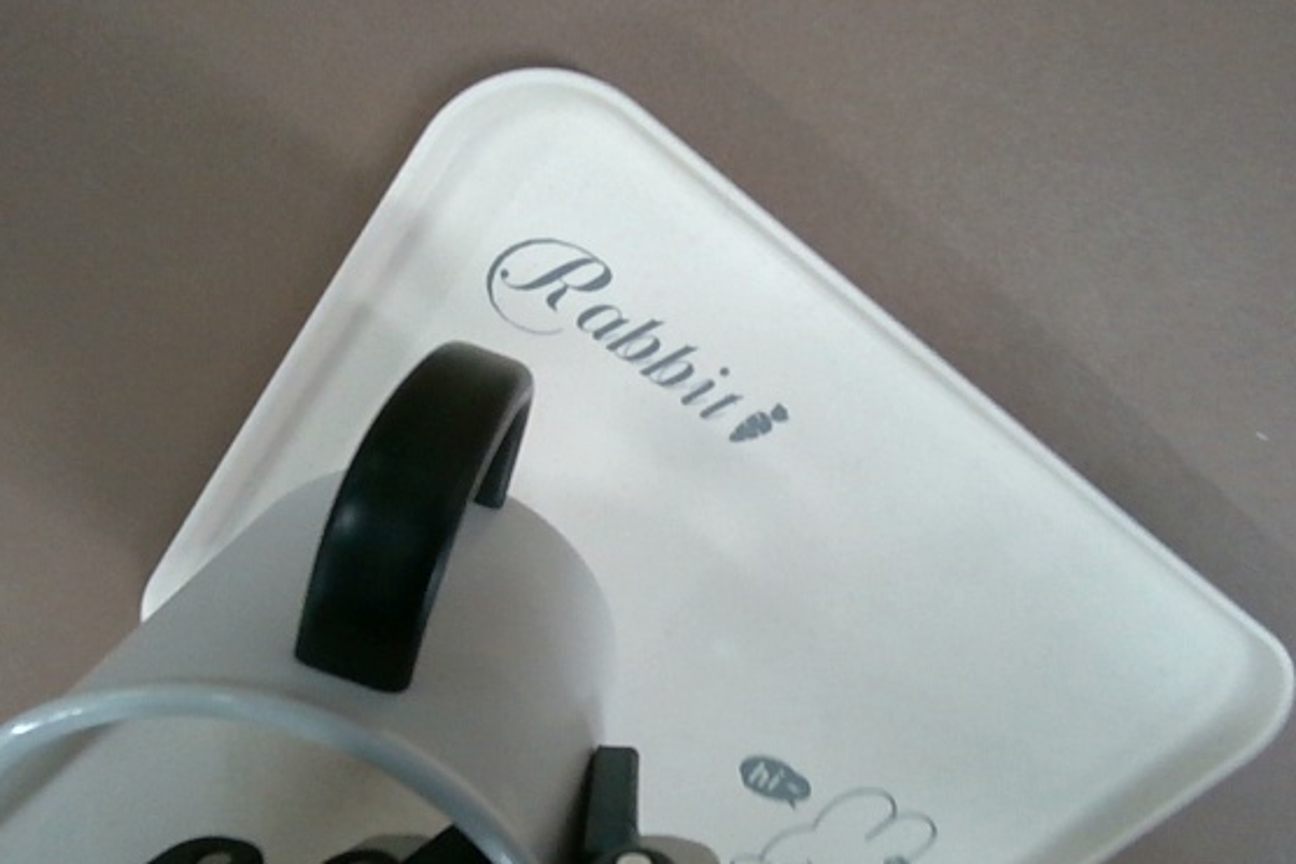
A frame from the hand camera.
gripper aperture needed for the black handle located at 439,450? roughly 0.015 metres
